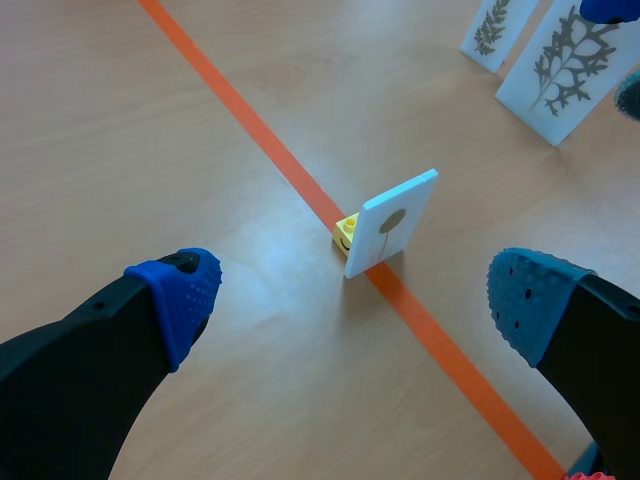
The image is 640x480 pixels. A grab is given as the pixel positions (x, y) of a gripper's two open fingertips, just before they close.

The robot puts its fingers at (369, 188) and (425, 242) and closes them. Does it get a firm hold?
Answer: Yes

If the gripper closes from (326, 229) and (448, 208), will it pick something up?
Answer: Yes

